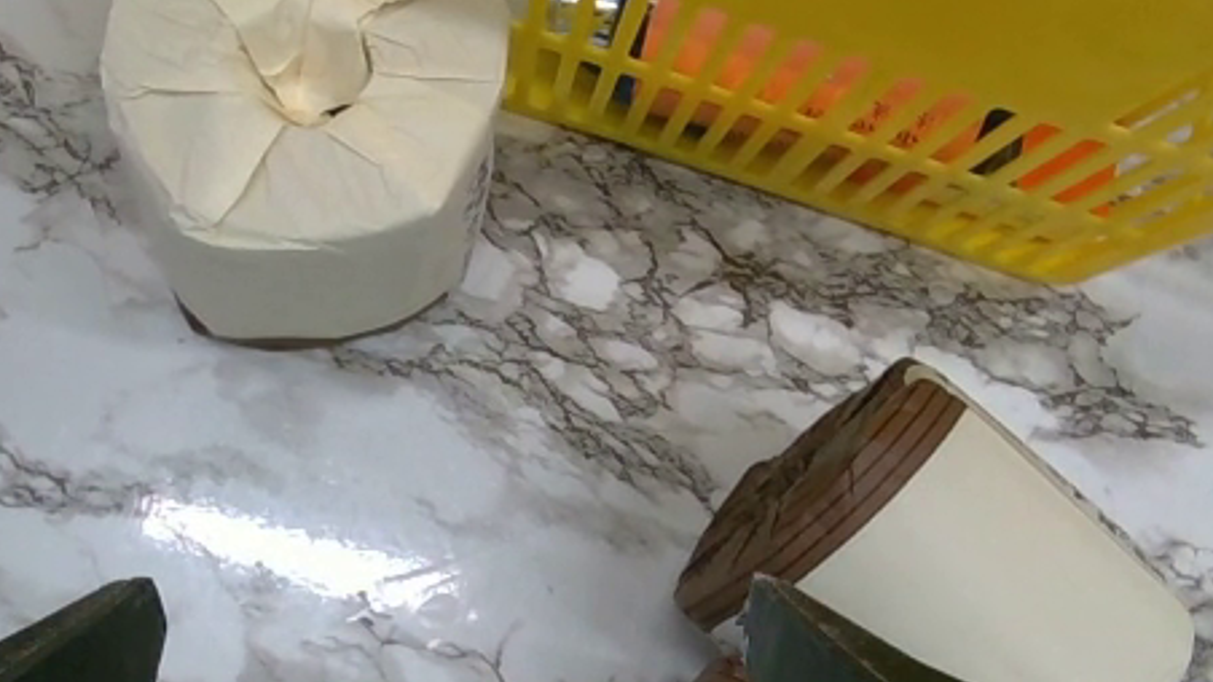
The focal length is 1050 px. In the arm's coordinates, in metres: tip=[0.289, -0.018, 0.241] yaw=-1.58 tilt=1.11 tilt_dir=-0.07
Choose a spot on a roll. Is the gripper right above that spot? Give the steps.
Roll: at (304, 55)
Going straight down, the gripper lands at: (393, 679)
Gap right in the image ≈ -0.034 m
Gap up in the image ≈ 0.166 m
Image right, in the arm's axes = (cos(yaw), sin(yaw)) = (cos(-1.58), sin(-1.58)) = (-0.009, -1.000)
Image up, in the arm's axes = (-sin(yaw), cos(yaw)) = (1.000, -0.009)
Move = gap right × image right + gap up × image up = -0.034 × (-0.009, -1.000) + 0.166 × (1.000, -0.009) = (0.166, 0.033) m
Target = tip + move = (0.289, -0.018) + (0.166, 0.033) = (0.455, 0.015) m
Length of the move = √(0.166² + 0.033²) = 0.169 m
Lined up (within 0.02 m)? 0.169 ≥ 0.02, so no
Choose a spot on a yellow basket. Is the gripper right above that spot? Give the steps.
Yellow basket: at (1061, 76)
Going straight down, the gripper lands at: (393, 679)
Gap right in the image ≈ 0.175 m
Gap up in the image ≈ 0.158 m
Image right, in the arm's axes = (cos(yaw), sin(yaw)) = (cos(-1.58), sin(-1.58)) = (-0.009, -1.000)
Image up, in the arm's axes = (-sin(yaw), cos(yaw)) = (1.000, -0.009)
Move = gap right × image right + gap up × image up = 0.175 × (-0.009, -1.000) + 0.158 × (1.000, -0.009) = (0.156, -0.176) m
Target = tip + move = (0.289, -0.018) + (0.156, -0.176) = (0.445, -0.194) m
Length of the move = √(0.156² + (-0.176)²) = 0.235 m
Lined up (within 0.02 m)? 0.235 ≥ 0.02, so no
